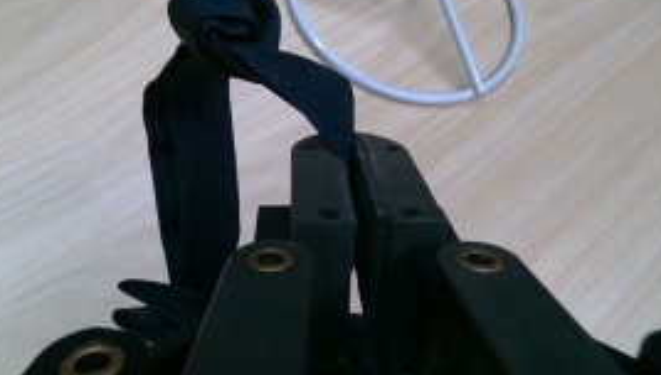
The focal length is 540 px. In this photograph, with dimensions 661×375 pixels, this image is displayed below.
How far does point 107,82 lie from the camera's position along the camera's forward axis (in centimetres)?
23.5

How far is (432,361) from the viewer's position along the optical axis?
81 mm

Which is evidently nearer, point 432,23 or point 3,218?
point 3,218

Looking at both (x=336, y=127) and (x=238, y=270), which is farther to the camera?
(x=336, y=127)

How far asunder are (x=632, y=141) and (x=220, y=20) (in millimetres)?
268

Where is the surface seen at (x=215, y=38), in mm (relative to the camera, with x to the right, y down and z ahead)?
(-25, -32, 113)

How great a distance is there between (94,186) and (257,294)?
0.563 ft

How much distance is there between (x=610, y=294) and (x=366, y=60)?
16.4cm

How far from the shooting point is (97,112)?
0.228 metres

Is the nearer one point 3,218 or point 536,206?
point 3,218

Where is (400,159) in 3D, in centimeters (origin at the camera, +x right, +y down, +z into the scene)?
(1.4, -0.6, 10.6)

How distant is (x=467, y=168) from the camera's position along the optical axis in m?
0.266

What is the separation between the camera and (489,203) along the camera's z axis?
0.860 feet

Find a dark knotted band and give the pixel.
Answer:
(235,70)

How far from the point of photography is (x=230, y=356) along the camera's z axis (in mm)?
59

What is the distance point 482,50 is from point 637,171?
106 millimetres

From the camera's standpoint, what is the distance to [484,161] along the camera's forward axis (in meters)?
0.271

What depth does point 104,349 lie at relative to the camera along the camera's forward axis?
6.2 cm
